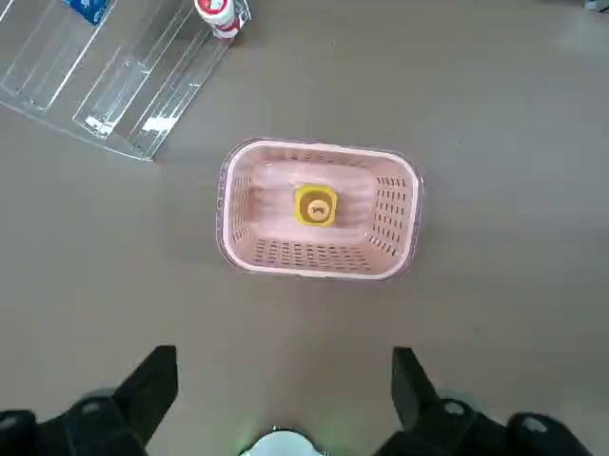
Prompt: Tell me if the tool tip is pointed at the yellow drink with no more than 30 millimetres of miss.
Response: No.

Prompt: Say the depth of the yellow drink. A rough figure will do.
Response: 493 millimetres.

